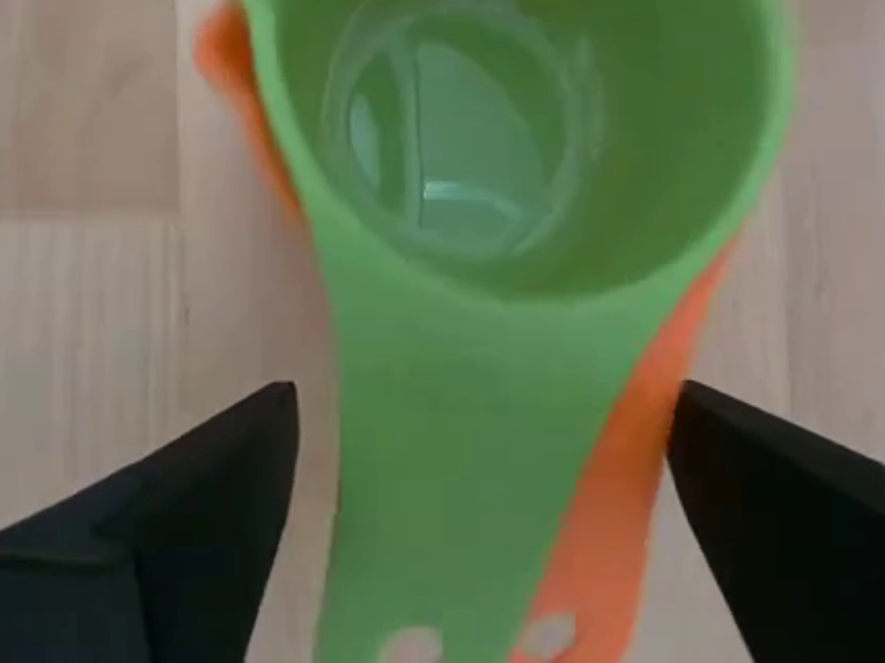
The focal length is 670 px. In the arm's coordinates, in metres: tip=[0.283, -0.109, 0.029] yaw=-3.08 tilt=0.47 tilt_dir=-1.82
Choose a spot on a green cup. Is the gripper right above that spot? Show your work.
Green cup: pixel (522, 63)
Going straight down, the gripper lands at: (476, 407)
Offset right in the image ~ 0.015 m
Offset up in the image ~ 0.068 m
Image right, in the arm's axes = (cos(yaw), sin(yaw)) = (cos(-3.08), sin(-3.08)) = (-0.998, -0.062)
Image up, in the arm's axes = (-sin(yaw), cos(yaw)) = (0.062, -0.998)
Move = offset right * image right + offset up * image up = 0.015 * (-0.998, -0.062) + 0.068 * (0.062, -0.998) = (-0.011, -0.069) m
Goal = tip + move = (0.283, -0.109) + (-0.011, -0.069) = (0.272, -0.178) m
Length of the move = sqrt((-0.011)**2 + (-0.069)**2) = 0.070 m
Lined up (within 0.02 m)? 0.070 >= 0.02, so no
